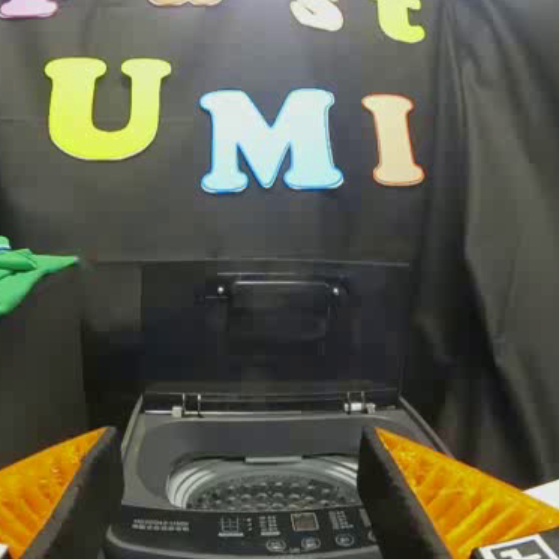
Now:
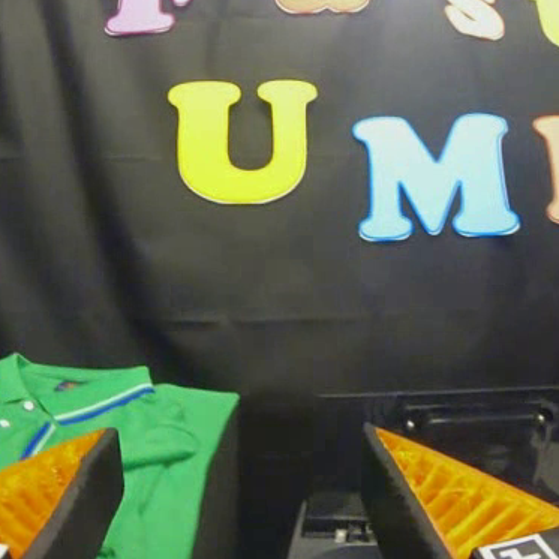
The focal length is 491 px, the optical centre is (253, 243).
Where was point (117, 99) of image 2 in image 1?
[2, 70]
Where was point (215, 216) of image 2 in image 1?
[76, 169]
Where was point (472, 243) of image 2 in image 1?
[301, 195]
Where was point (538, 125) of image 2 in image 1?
[366, 101]
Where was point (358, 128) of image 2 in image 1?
[205, 99]
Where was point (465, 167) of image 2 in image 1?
[295, 132]
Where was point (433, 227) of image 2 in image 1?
[266, 181]
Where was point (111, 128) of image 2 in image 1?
out of view
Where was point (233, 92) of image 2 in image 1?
[100, 67]
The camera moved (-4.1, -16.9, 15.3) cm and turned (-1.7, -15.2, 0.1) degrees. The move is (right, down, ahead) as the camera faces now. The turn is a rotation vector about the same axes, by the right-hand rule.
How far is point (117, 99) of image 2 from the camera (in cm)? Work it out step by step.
In image 1: (2, 70)
Lens distortion: too large to triangulate
Depth ≈ 100.5 cm
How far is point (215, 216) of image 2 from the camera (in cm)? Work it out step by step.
In image 1: (76, 169)
Lens distortion: too large to triangulate
Depth ≈ 102.6 cm
